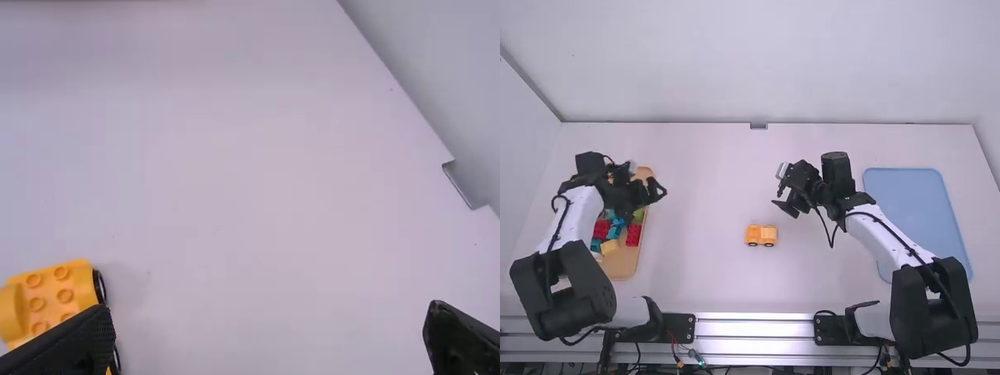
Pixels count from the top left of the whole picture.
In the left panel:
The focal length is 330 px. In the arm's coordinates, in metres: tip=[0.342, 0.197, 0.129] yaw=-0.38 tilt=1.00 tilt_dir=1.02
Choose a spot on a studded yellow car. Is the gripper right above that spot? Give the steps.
Studded yellow car: pixel (62, 302)
Spot straight below the gripper: (212, 362)
Gap right in the picture ≈ -0.101 m
Gap up in the picture ≈ 0.031 m
Picture right, in the arm's axes = (cos(yaw), sin(yaw)) = (cos(-0.38), sin(-0.38)) = (0.929, -0.371)
Picture up, in the arm's axes = (-sin(yaw), cos(yaw)) = (0.371, 0.929)
Move = gap right * picture right + gap up * picture up = -0.101 * (0.929, -0.371) + 0.031 * (0.371, 0.929) = (-0.082, 0.066) m
New position = tip + move = (0.342, 0.197) + (-0.082, 0.066) = (0.260, 0.263) m
Length of the move = sqrt((-0.082)^2 + 0.066^2) = 0.105 m
Lined up (within 0.02 m)? 0.105 >= 0.02, so no
